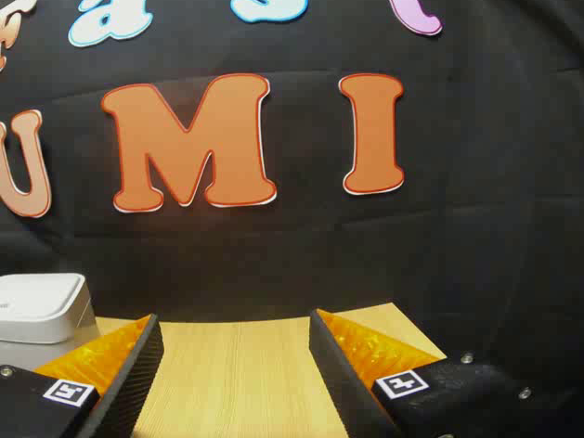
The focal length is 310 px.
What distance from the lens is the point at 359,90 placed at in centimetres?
65.8

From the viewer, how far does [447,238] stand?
837 millimetres

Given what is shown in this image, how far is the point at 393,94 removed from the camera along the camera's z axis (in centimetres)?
67.3

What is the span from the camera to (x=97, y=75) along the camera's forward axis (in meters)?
0.529

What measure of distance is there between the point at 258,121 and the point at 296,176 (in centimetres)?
17.3

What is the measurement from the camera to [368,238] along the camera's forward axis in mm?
795

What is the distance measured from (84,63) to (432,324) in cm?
140.2

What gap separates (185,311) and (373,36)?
0.983 meters

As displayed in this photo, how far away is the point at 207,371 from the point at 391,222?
62.2cm

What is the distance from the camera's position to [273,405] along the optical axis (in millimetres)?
507

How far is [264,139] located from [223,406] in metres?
0.669

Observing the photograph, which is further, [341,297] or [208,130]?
[341,297]

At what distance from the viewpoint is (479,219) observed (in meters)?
0.837

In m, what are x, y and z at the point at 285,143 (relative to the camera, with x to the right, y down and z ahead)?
(-0.011, -0.196, 0.678)

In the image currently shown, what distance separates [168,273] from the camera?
2.401ft

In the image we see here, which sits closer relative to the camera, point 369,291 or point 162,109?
point 162,109

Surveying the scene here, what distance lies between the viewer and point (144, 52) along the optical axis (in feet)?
1.759

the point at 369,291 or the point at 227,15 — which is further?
the point at 369,291

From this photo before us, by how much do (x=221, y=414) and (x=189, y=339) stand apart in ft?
0.981

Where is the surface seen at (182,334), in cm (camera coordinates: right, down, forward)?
(-27.9, 37.0, 73.5)

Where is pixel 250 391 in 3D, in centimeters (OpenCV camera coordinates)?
(-6.2, 42.3, 54.6)
